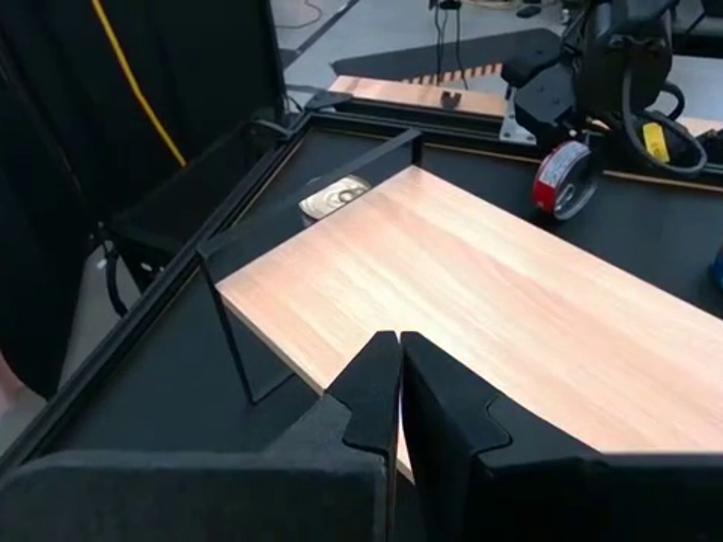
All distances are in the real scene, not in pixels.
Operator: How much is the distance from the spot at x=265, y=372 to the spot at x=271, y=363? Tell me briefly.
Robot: Somewhere around 1.1 cm.
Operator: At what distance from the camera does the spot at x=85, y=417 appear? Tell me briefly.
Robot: Close to 42.3 cm.
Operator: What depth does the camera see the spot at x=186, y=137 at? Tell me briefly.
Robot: 190.6 cm, roughly.
